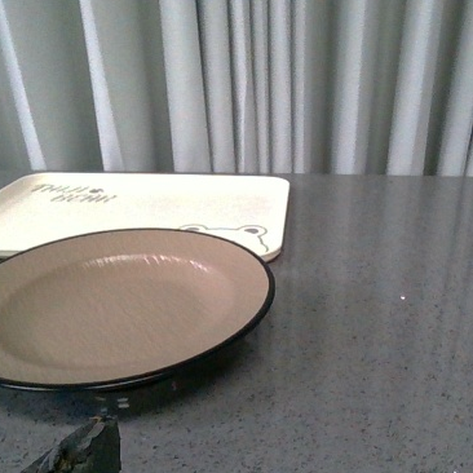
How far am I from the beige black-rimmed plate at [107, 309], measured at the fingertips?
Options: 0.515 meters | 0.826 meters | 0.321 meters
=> 0.321 meters
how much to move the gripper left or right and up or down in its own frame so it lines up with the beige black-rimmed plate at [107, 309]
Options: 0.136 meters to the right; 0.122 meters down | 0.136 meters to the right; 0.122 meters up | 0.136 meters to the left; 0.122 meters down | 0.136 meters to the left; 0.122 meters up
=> 0.136 meters to the left; 0.122 meters down
